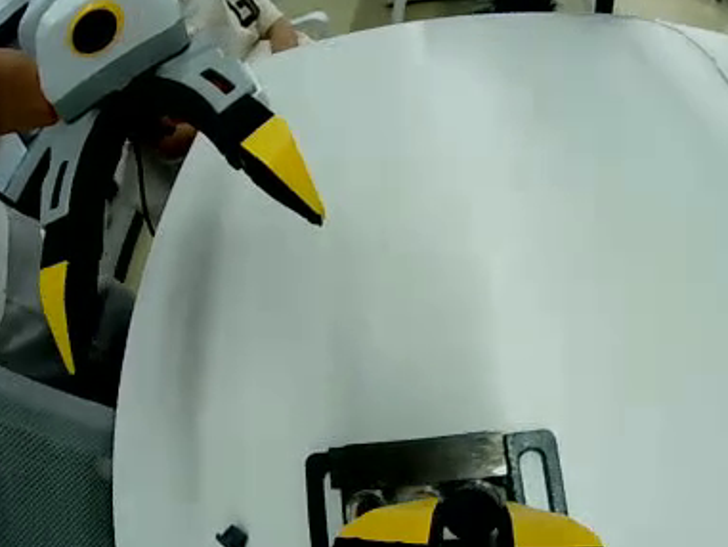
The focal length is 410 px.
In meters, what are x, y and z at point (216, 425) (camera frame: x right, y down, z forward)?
(-0.101, 0.095, 0.243)

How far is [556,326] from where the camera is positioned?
0.215 m

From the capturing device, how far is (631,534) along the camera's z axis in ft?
0.470

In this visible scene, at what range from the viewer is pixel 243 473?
0.728ft

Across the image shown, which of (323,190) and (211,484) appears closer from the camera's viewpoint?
(211,484)

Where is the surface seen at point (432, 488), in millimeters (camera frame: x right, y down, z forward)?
(25, 89, 149)

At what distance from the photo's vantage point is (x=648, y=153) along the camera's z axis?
0.862 ft

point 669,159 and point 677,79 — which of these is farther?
point 677,79

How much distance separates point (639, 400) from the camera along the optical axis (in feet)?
0.585

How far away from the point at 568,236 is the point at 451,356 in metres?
0.114

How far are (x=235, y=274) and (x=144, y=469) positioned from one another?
0.163 metres

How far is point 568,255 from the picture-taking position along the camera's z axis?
23.7cm

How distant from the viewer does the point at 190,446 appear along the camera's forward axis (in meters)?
0.241

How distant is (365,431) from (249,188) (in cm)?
23.7

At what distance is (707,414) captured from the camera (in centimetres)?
15.9

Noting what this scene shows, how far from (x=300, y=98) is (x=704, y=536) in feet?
1.662

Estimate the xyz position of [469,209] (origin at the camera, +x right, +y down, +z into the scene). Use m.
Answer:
(0.072, -0.046, 0.275)

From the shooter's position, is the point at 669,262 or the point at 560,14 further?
the point at 560,14

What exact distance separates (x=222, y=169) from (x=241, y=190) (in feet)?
0.166

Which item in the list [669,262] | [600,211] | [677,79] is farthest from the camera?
[677,79]

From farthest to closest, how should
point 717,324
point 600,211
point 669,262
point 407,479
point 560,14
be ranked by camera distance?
point 560,14 → point 600,211 → point 669,262 → point 717,324 → point 407,479

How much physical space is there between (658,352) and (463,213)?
0.523 ft

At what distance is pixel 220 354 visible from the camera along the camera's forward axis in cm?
27.0
